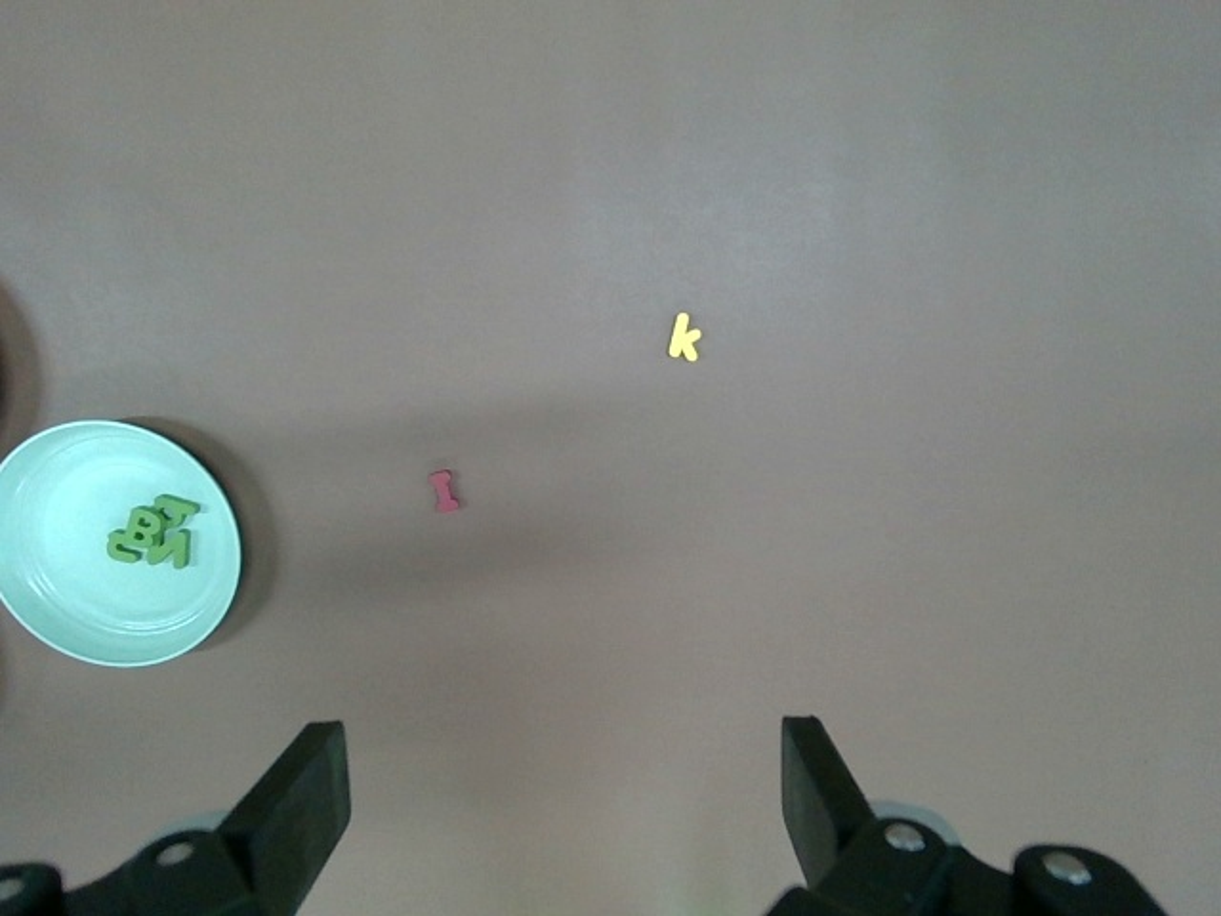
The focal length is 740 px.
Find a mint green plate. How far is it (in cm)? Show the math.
Position in the image: (73, 481)
Edge pixels: (120, 422), (120, 665)
Size in the image = 665 − 422 = 243 px
Real size ≈ 19.6 cm
Depth = focal length × real size / size in the image = 740 × 19.6 / 243 = 59.7 cm
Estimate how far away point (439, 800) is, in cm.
63.8
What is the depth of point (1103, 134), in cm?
54.0
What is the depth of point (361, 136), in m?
0.537
